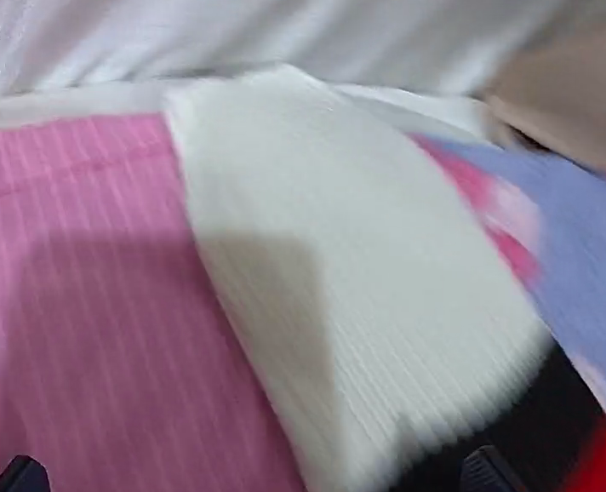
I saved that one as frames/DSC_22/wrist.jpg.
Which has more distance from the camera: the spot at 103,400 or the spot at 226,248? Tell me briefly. Farther: the spot at 226,248
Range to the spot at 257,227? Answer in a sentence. The depth is 16.7 cm.
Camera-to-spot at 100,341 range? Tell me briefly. 13.1 cm from the camera.
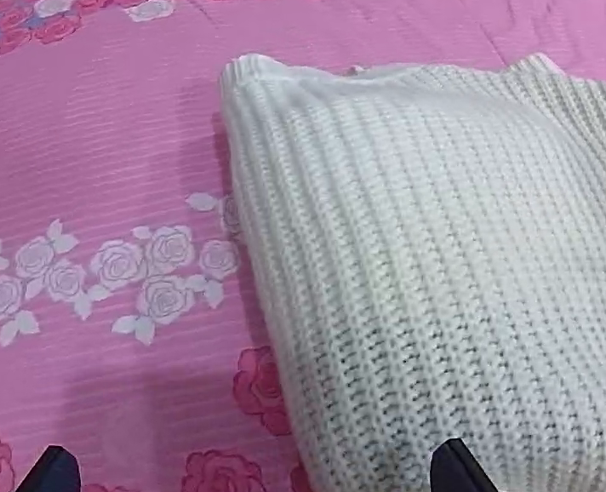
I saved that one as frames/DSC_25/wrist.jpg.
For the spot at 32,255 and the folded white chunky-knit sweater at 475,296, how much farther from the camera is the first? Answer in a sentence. Depth difference is 6.6 cm.
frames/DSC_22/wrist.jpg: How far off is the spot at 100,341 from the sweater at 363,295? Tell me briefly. ~8.3 cm
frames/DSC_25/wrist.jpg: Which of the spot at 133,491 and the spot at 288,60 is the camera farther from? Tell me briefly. Looks like the spot at 288,60.
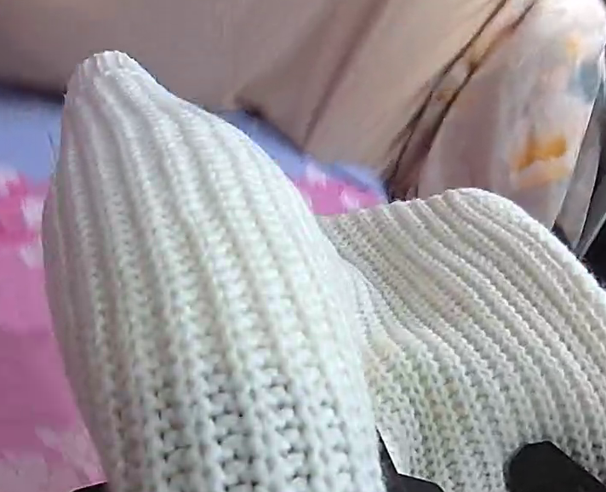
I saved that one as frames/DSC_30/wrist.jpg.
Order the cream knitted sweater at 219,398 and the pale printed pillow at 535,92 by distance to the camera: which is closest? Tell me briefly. Closer: the cream knitted sweater
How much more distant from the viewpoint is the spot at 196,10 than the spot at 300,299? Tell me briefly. 48.8 cm farther.
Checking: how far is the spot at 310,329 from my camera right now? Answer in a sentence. The camera is 9.6 cm from the spot at 310,329.
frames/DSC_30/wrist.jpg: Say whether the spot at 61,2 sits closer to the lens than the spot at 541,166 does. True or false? True.
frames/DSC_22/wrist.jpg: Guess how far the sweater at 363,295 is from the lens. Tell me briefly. Roughly 16.8 cm from the viewpoint.
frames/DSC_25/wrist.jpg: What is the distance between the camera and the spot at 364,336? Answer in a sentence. I'd say 16.3 cm.
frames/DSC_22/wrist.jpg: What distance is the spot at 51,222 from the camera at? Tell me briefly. 14.5 cm, roughly.
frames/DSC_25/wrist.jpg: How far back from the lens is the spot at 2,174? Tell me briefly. Close to 25.9 cm.
